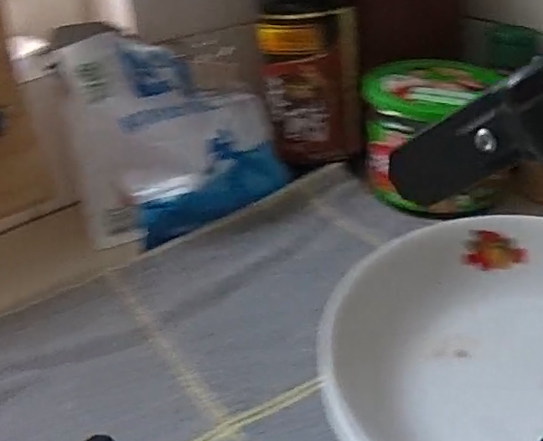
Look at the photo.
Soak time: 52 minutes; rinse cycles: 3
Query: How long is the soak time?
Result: 52 minutes
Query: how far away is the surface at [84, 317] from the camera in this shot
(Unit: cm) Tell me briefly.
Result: About 34.6 centimetres from the camera.
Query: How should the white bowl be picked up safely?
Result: Grip it gently but firmly by the rim and keep it level, as it may be breakable.
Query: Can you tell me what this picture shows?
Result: A white bowl with a small red design sits on a grey surface with yellowish lines, with a blue and white packet, a dark-brown jar and a green-lidded tub behind it and a dark gripper part at the right.
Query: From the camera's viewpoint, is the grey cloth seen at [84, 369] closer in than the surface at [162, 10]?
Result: yes
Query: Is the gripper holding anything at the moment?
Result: It doesn't appear to be holding anything; the dark finger in view has nothing visible in its grasp.
